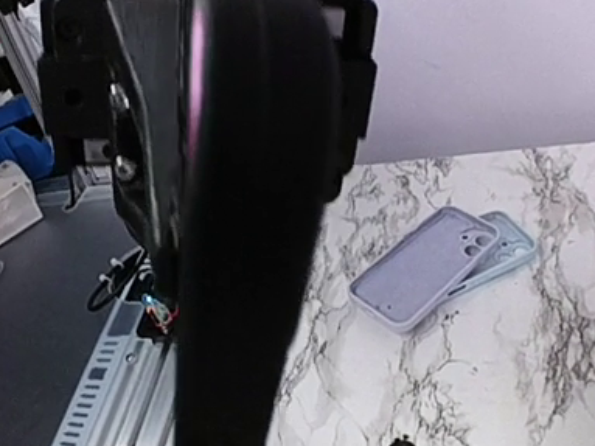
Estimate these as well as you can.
Checking: how far is the spot at 5,109 from my camera right now?
(1) 9 cm (2) 42 cm (3) 90 cm (4) 19 cm
Answer: 3
Checking: how far is the spot at 364,443 from my camera right now?
(1) 38 cm (2) 80 cm
Answer: 1
Checking: how far is the spot at 389,320 from my camera right now?
(1) 23 cm (2) 12 cm (3) 45 cm
Answer: 3
Checking: how far is the spot at 47,434 from my camera right now?
(1) 77 cm (2) 231 cm (3) 133 cm (4) 44 cm
Answer: 4
Checking: how far is the spot at 41,316 from my camera right now?
(1) 39 cm (2) 58 cm
Answer: 2
Checking: how far is the spot at 59,325 from my camera right now?
(1) 15 cm (2) 56 cm (3) 29 cm
Answer: 2
Q: distance between the spot at 389,320 and the spot at 415,45?
(1) 8 cm (2) 17 cm (3) 67 cm (4) 34 cm
Answer: 4
Say the depth of the spot at 415,45.
(1) 61 cm (2) 36 cm (3) 21 cm (4) 12 cm
Answer: 1
